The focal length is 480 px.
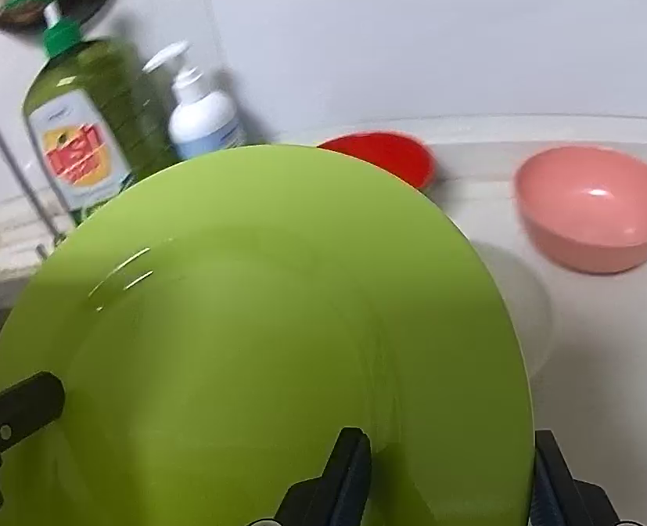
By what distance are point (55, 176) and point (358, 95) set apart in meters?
0.276

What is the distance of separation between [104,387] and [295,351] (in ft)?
0.264

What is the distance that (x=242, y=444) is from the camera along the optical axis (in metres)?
0.134

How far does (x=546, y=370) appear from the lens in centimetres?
27.5

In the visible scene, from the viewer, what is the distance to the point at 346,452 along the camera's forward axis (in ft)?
0.322

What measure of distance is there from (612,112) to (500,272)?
217 millimetres

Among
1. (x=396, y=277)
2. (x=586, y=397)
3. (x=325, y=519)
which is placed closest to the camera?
(x=325, y=519)

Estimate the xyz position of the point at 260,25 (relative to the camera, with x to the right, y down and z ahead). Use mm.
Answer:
(-64, -205, 385)

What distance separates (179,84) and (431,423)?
36.0cm

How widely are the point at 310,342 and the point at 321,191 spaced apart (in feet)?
0.160

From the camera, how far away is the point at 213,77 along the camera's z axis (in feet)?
1.401

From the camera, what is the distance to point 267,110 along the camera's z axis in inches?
17.47

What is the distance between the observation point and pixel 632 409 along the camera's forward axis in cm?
23.7

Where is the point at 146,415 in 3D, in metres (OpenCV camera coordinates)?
(-0.062, 0.049, 0.151)

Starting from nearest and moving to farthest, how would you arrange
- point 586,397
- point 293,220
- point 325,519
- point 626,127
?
point 325,519 → point 293,220 → point 586,397 → point 626,127

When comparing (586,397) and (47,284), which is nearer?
(47,284)

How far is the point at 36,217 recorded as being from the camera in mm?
582

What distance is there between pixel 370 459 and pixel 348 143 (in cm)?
34.3

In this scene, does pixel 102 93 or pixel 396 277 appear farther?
pixel 102 93

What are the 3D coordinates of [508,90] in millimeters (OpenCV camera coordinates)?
(152, -154, 380)

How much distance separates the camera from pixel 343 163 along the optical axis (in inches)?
6.19

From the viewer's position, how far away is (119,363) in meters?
0.165

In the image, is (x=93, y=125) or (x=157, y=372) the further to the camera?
(x=93, y=125)
